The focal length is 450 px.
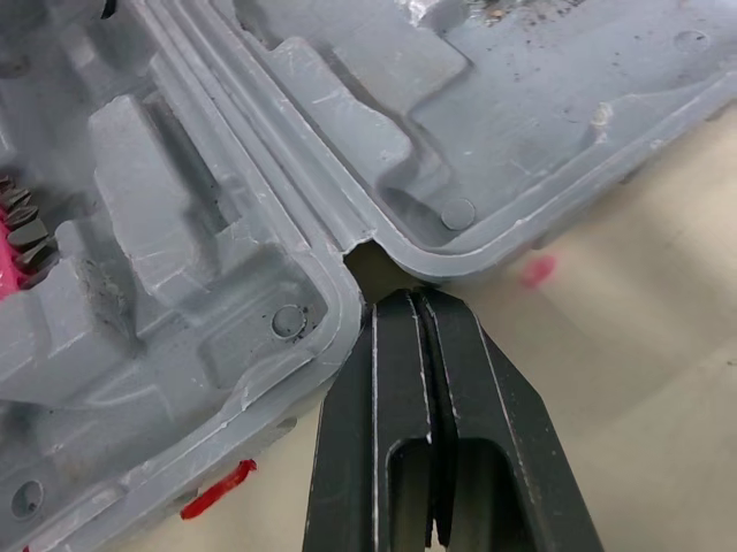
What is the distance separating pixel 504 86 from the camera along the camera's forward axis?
11.5 centimetres

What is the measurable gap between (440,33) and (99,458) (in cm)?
13.8

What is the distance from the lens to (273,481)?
0.316 ft

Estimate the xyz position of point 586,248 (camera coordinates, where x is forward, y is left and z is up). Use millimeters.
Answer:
(101, -48, 6)

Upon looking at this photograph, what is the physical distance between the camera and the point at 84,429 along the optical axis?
10.7cm

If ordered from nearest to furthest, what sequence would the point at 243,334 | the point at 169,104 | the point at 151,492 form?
1. the point at 151,492
2. the point at 243,334
3. the point at 169,104

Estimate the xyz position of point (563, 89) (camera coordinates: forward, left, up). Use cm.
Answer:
(11.1, -4.8, 4.7)

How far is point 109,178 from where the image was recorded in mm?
117

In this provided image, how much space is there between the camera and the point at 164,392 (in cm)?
10.4

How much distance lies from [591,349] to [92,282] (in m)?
0.12

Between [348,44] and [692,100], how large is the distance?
0.09 m

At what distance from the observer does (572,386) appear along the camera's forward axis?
9.3cm

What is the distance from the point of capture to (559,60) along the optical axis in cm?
11.5

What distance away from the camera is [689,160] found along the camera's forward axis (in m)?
0.10

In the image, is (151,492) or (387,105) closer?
(151,492)

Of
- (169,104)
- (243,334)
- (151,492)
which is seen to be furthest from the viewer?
(169,104)

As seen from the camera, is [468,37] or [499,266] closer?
[499,266]

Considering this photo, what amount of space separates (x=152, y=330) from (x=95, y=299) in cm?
1.5

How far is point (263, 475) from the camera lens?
9.7 cm

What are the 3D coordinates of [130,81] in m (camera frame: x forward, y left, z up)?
(0.147, 0.079, 0.064)

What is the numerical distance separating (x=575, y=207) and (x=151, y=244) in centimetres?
9.4

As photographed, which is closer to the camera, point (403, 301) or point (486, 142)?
point (403, 301)

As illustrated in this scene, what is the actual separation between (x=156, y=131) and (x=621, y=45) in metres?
0.12
